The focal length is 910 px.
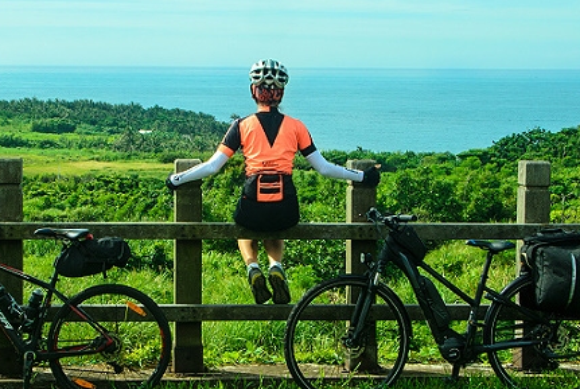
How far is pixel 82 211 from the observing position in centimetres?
1170

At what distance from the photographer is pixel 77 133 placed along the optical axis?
18.8m

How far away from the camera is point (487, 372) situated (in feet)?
22.9

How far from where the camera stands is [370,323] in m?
6.72

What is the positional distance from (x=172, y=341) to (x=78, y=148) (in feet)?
35.6

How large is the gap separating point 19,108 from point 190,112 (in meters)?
4.38

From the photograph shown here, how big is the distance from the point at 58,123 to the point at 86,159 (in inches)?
172

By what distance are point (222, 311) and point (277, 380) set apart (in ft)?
2.10

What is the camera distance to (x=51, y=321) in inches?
246

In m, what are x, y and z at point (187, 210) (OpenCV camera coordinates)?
(-0.74, 0.12, 6.63)

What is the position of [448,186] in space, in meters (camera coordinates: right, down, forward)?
(2.03, -0.11, 11.87)

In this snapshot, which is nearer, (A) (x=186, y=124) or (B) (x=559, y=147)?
(B) (x=559, y=147)

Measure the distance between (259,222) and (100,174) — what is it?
286 inches

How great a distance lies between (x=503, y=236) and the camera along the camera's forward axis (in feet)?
22.3

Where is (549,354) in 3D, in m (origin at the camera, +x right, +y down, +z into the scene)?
(1.82, 1.12, 6.62)

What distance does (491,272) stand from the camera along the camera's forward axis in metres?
9.76

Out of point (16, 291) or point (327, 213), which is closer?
point (16, 291)

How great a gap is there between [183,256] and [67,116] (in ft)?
46.8

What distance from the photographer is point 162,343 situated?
20.9 feet

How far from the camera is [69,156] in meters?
15.9

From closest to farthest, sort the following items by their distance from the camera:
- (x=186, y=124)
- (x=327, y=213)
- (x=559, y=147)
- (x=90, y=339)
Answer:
(x=90, y=339) < (x=327, y=213) < (x=559, y=147) < (x=186, y=124)

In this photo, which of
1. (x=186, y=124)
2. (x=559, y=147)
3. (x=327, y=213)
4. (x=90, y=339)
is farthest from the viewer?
(x=186, y=124)

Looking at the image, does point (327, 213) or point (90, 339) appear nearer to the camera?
point (90, 339)
